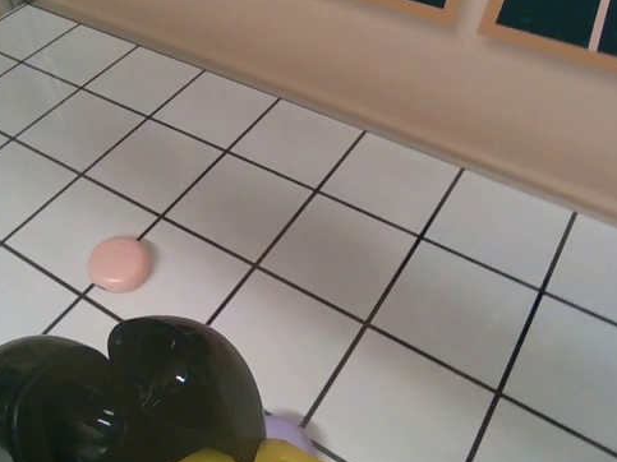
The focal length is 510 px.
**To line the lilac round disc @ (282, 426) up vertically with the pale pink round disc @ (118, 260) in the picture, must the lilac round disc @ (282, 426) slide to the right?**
no

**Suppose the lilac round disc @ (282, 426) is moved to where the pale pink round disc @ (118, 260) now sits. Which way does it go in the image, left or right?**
left

